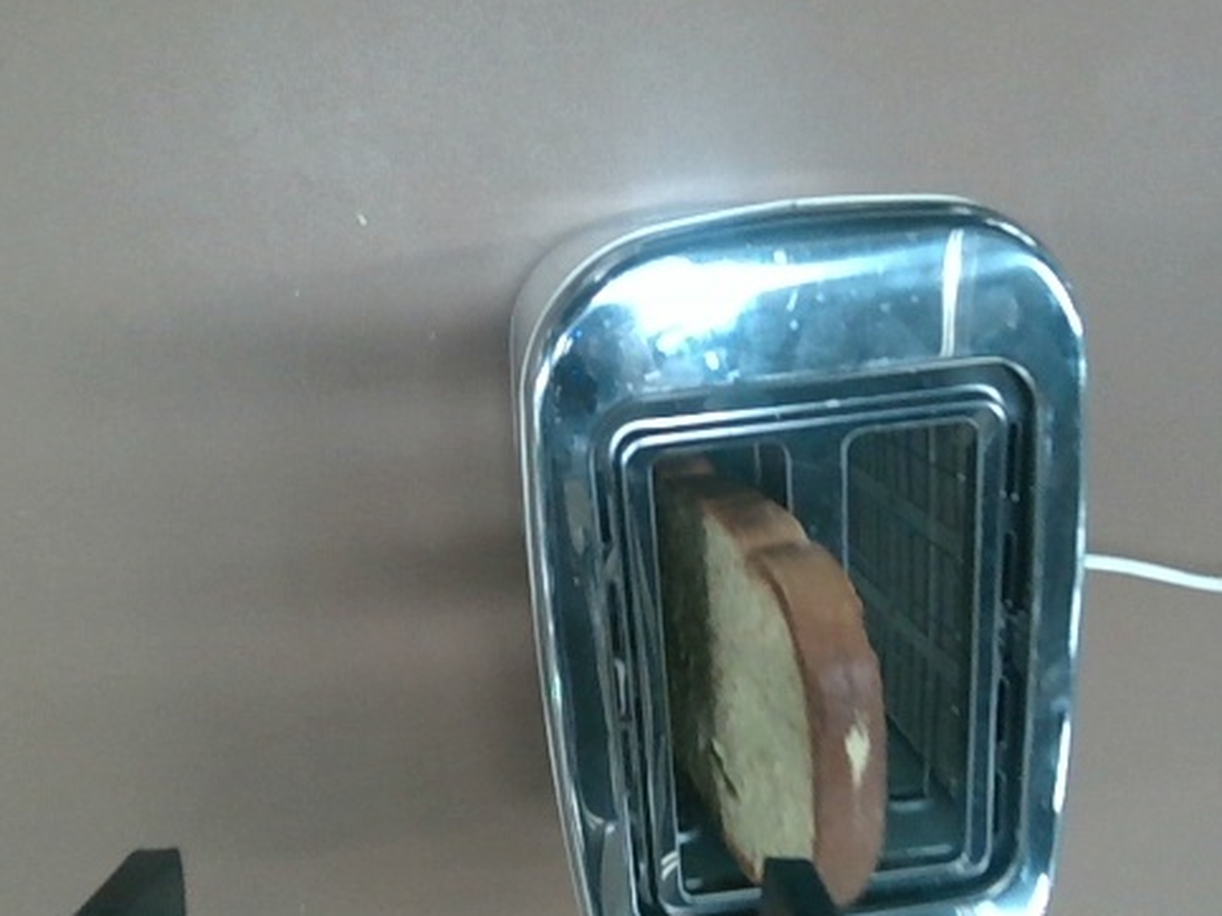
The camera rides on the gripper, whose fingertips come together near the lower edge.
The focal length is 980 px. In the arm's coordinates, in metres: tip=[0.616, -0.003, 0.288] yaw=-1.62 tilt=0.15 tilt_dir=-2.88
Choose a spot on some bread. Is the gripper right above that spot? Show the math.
Bread: at (770, 656)
Where the gripper would land: (487, 491)
Offset right in the picture ≈ 0.070 m
Offset up in the picture ≈ 0.005 m (measured in the arm's xy plane; from this camera angle, the point appears below the landing spot)
Picture right, in the arm's axes = (cos(yaw), sin(yaw)) = (cos(-1.62), sin(-1.62)) = (-0.049, -0.999)
Picture up, in the arm's axes = (-sin(yaw), cos(yaw)) = (0.999, -0.049)
Move = offset right * picture right + offset up * picture up = 0.070 * (-0.049, -0.999) + 0.005 * (0.999, -0.049) = (0.002, -0.070) m
New position = tip + move = (0.616, -0.003) + (0.002, -0.070) = (0.618, -0.073) m
Distance to move = sqrt(0.002^2 + (-0.070)^2) = 0.070 m
Lined up (within 0.02 m)? 0.070 >= 0.02, so no
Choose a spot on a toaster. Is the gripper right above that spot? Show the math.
Toaster: at (871, 360)
Where the gripper would land: (487, 491)
Offset right in the picture ≈ 0.101 m
Offset up in the picture ≈ 0.074 m
Picture right, in the arm's axes = (cos(yaw), sin(yaw)) = (cos(-1.62), sin(-1.62)) = (-0.049, -0.999)
Picture up, in the arm's axes = (-sin(yaw), cos(yaw)) = (0.999, -0.049)
Move = offset right * picture right + offset up * picture up = 0.101 * (-0.049, -0.999) + 0.074 * (0.999, -0.049) = (0.069, -0.105) m
New position = tip + move = (0.616, -0.003) + (0.069, -0.105) = (0.685, -0.108) m
Distance to move = sqrt(0.069^2 + (-0.105)^2) = 0.126 m
Lined up (within 0.02 m)? 0.126 >= 0.02, so no
